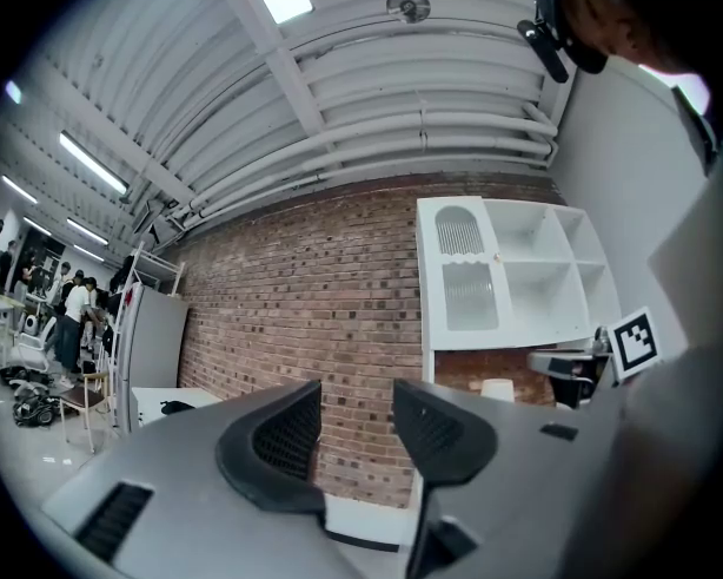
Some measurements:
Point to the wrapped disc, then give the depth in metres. The camera can't see the wrapped disc from here.
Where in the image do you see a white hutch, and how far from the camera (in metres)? (499, 276), 0.57 metres
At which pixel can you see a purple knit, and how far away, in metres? I can't tell, because I don't see any purple knit.
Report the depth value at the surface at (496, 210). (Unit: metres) The depth is 0.74 metres.
